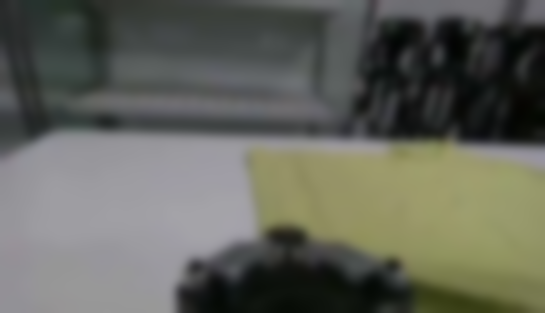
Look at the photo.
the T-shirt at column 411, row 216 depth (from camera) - 36.5 cm
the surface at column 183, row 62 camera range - 128.5 cm
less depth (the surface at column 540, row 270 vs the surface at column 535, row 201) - the surface at column 540, row 270
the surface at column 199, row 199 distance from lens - 36.8 cm
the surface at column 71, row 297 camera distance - 22.6 cm
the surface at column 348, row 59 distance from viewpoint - 97.8 cm
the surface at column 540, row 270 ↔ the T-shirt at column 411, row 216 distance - 12.2 cm
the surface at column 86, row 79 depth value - 109.5 cm
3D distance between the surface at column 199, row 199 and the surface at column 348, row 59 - 78.9 cm
